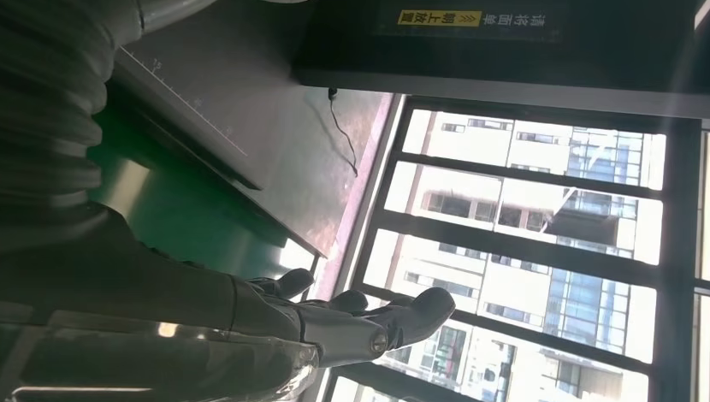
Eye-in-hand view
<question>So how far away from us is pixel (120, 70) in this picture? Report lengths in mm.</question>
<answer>256 millimeters</answer>
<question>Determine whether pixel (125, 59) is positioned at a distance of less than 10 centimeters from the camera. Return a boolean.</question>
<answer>False</answer>
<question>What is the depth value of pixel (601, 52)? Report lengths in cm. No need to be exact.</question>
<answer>36 centimeters</answer>
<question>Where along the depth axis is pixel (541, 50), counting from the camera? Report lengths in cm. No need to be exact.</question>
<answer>38 centimeters</answer>
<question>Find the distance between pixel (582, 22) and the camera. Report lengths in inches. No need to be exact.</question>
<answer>15 inches</answer>
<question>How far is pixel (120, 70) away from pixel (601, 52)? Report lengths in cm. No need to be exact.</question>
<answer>42 centimeters</answer>
